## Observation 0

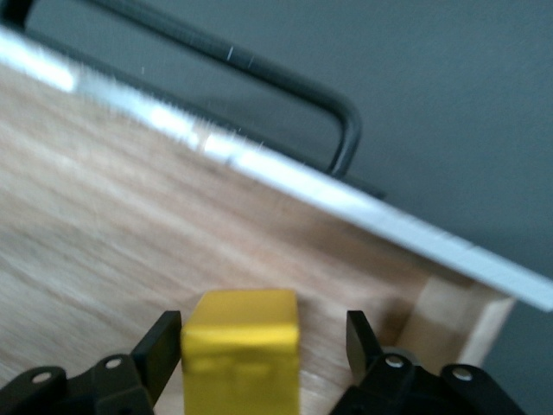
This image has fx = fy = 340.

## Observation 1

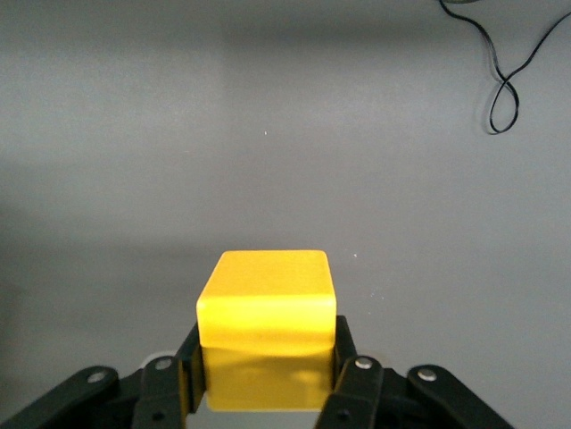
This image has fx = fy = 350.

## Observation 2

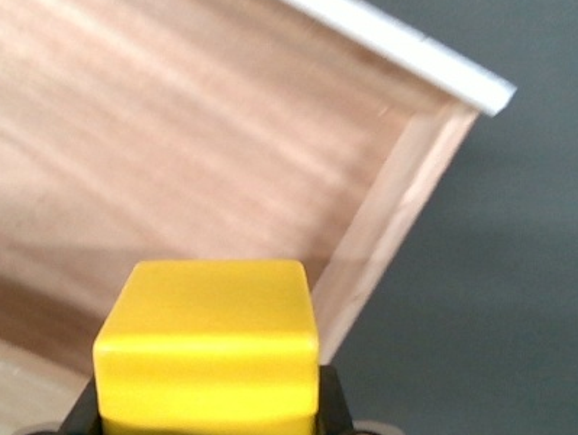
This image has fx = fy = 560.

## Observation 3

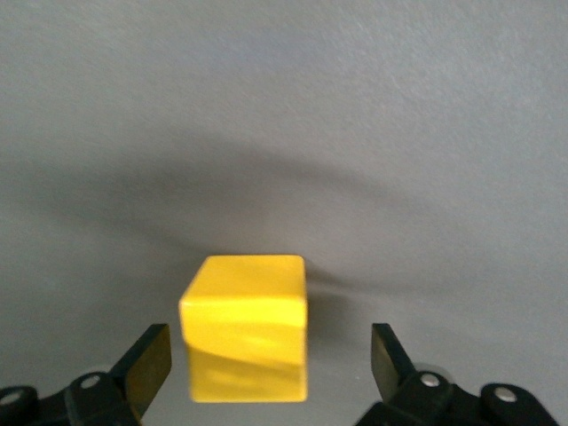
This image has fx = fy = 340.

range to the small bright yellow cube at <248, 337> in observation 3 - 13.2 centimeters
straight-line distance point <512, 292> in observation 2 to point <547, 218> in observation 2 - 6.0 centimeters
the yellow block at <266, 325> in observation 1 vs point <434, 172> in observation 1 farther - point <434, 172> in observation 1
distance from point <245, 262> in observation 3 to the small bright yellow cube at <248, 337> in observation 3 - 4.4 centimeters
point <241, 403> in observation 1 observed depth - 13.7 centimeters
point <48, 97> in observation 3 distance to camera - 16.2 centimeters
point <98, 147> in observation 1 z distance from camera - 53.7 centimeters
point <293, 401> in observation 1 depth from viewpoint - 13.5 centimeters
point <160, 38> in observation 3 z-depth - 15.6 centimeters
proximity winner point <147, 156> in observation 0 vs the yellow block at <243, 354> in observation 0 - the yellow block at <243, 354> in observation 0
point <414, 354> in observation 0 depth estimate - 16.9 centimeters
